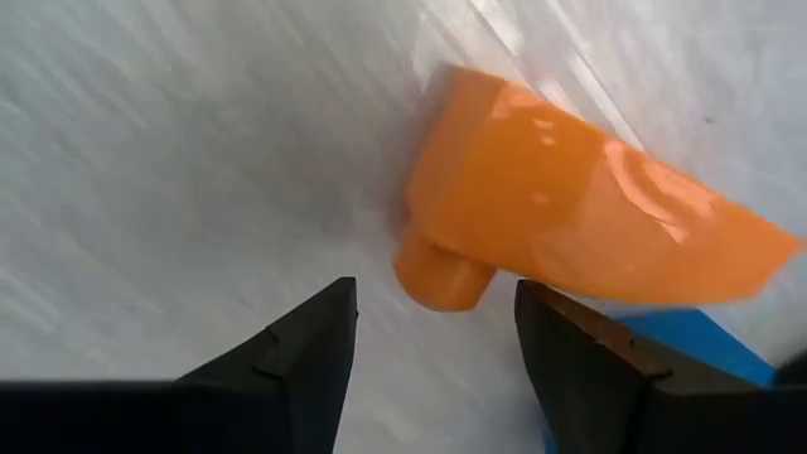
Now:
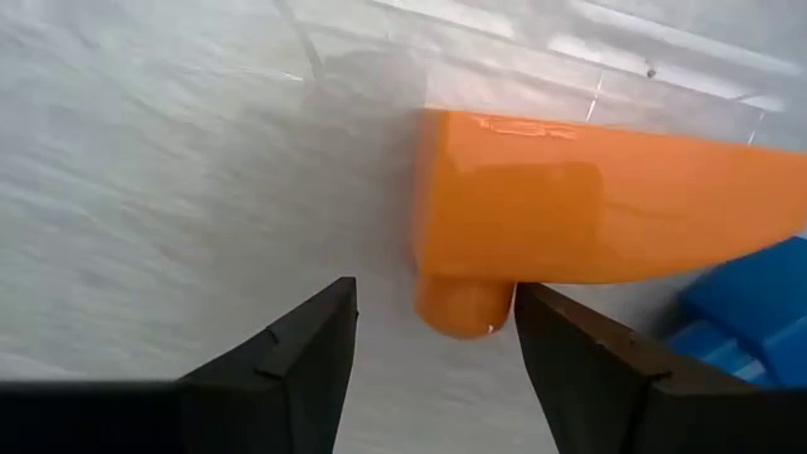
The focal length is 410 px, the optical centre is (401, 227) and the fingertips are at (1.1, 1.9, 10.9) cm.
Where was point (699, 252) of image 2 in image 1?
[677, 289]
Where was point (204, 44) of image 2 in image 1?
out of view
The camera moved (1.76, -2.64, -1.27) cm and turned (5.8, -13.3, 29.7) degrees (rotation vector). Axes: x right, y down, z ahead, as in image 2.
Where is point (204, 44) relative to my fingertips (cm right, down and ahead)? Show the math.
In image 1: out of view, so can't triangulate
Depth by eye: about 10.8 cm
Right of the camera = (x - centre x) * depth / focal length = (204 - 401) * 10.8 / 410 = -5.2 cm
Down from the camera = (y - centre y) * depth / focal length = (44 - 227) * 10.8 / 410 = -4.8 cm
From the fingertips = (right, down, depth) - fingertips = (-5.2, -4.8, 10.8) - (1.1, 1.9, 10.9) = (-6.3, -6.7, -0.1) cm
Would closing now pinch that exact spot? no
